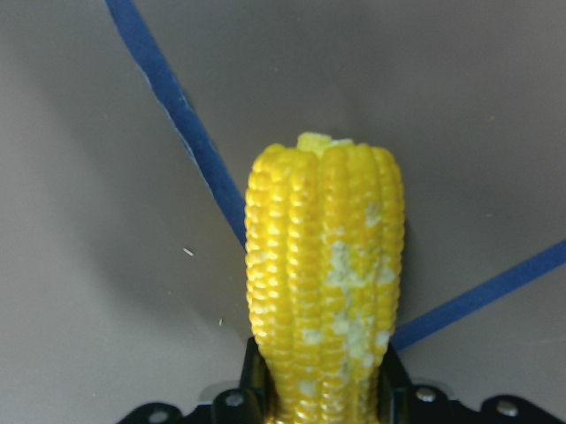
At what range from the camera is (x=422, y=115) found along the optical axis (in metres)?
0.16

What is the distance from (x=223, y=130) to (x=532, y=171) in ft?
0.41

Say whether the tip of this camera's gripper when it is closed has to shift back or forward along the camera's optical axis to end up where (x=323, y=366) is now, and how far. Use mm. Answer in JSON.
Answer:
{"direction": "back", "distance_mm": 36}

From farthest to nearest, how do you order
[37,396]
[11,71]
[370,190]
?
[37,396] > [11,71] > [370,190]

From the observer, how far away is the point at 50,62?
147mm

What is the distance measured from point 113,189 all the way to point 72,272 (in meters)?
0.04

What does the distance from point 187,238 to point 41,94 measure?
0.07 meters

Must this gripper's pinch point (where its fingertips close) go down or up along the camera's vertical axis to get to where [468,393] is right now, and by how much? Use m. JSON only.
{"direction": "down", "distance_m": 0.022}

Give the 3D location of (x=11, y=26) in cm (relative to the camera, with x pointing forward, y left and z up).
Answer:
(14.4, 9.7, 6.6)

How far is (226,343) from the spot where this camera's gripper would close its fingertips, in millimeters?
38

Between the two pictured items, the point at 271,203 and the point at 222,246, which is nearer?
the point at 271,203

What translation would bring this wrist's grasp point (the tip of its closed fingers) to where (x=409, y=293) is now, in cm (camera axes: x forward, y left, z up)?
(1.0, -3.9, 2.4)

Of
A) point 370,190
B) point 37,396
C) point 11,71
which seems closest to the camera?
point 370,190

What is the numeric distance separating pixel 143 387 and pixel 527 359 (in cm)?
16.5

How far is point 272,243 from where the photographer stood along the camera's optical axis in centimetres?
12.3

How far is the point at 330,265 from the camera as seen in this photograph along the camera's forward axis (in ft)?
0.39

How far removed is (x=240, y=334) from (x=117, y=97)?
104mm

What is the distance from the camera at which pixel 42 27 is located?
145mm

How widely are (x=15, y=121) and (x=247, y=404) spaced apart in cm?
12.9

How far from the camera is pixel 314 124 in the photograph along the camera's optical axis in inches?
6.16

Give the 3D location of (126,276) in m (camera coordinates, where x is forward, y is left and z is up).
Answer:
(0.162, 0.062, -0.025)

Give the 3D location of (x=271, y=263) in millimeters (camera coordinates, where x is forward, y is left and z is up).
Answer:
(124, 4, -15)

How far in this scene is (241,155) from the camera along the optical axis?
0.16 metres

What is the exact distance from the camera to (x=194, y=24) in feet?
0.49

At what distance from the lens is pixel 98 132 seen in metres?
0.15

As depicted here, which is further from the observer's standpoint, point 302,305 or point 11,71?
point 11,71

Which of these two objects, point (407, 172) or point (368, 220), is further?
point (407, 172)
